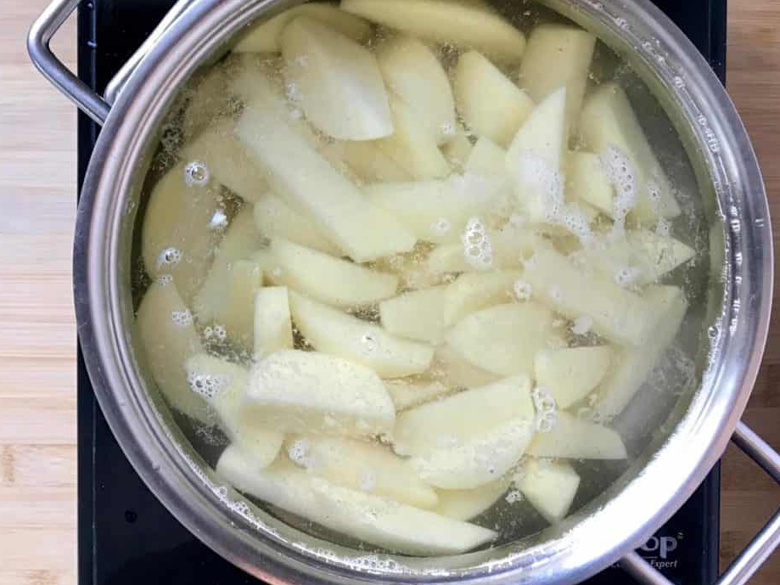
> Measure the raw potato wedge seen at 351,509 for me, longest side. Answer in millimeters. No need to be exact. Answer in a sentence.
At full length, the raw potato wedge seen at 351,509 measures close to 109 mm.
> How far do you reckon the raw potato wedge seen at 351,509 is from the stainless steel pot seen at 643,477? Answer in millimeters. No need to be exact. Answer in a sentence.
The actual distance between the raw potato wedge seen at 351,509 and the stainless steel pot seen at 643,477 is close to 116 mm.
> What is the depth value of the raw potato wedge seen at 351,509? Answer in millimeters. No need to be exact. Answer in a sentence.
The raw potato wedge seen at 351,509 sits 601 mm from the camera.
